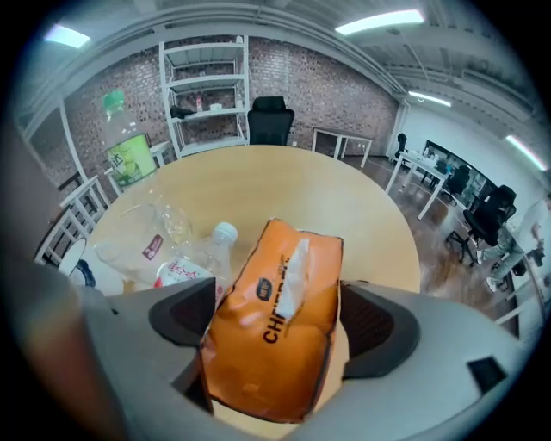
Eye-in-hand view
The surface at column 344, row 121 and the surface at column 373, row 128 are 146.8 cm apart.
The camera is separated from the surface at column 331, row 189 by 33.5 cm.
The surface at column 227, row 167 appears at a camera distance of 45.8 cm.
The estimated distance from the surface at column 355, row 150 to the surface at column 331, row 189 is 427.7 cm.
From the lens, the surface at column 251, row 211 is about 26.3 cm away.
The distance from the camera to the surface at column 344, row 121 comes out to 261.4 cm.
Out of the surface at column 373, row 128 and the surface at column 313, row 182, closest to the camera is the surface at column 313, row 182.
